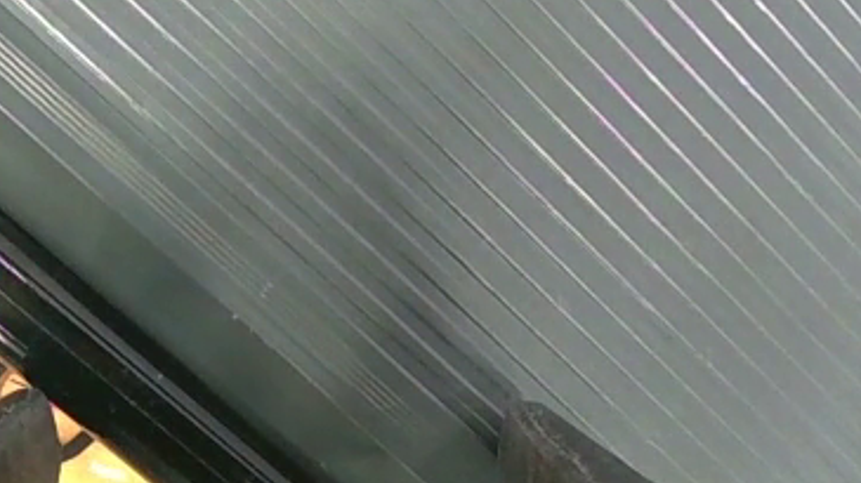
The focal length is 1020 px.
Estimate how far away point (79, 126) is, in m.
0.14
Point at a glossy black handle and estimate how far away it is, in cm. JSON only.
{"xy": [102, 371], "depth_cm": 14.4}
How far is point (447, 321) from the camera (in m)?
0.15
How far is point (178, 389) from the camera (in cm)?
14.7
